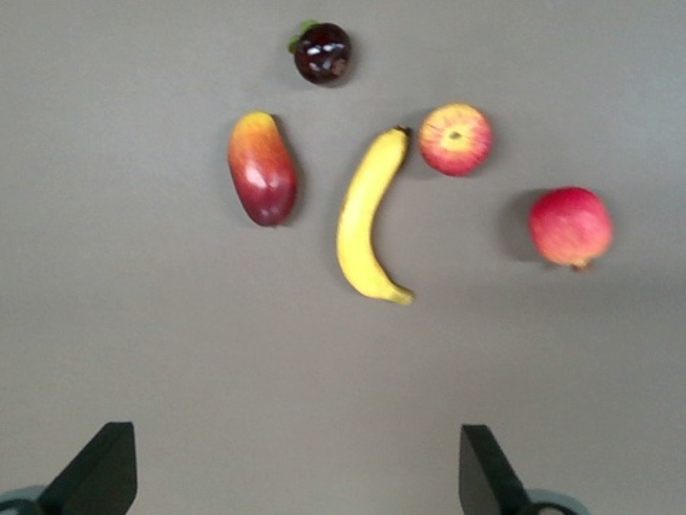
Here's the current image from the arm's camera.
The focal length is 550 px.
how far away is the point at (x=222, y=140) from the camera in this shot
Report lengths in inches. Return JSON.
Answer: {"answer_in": 24.4}
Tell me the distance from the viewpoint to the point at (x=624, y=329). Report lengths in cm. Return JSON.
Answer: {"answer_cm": 61.0}
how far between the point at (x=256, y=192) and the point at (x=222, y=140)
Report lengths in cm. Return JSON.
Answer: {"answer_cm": 9.4}
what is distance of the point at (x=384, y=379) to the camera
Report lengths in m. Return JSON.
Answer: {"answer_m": 0.651}
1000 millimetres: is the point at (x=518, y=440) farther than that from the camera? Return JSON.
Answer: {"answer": false}
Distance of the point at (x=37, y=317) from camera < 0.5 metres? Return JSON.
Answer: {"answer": false}
